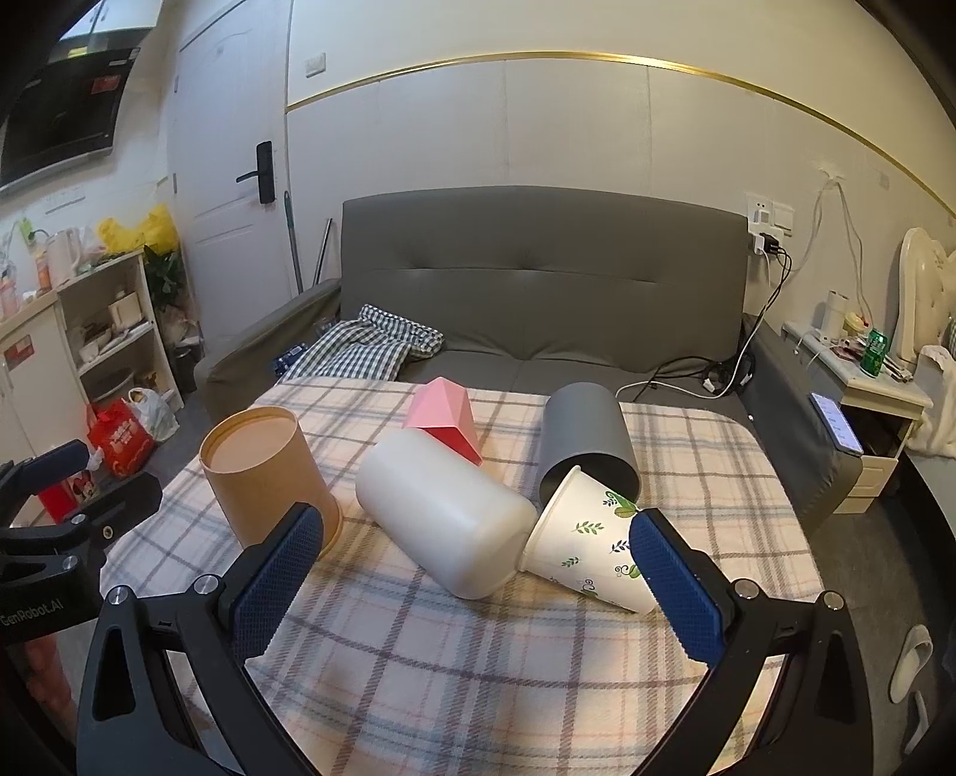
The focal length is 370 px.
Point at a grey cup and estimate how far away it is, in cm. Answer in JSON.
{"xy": [584, 441], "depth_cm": 22.7}
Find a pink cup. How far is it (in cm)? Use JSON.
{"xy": [444, 418], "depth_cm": 26.6}
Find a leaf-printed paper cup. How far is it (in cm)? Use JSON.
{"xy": [590, 553], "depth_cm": 17.2}
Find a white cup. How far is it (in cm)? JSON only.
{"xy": [441, 514], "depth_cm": 18.7}
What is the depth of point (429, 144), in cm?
88.0
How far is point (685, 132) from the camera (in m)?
0.67
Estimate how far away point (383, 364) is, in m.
0.82
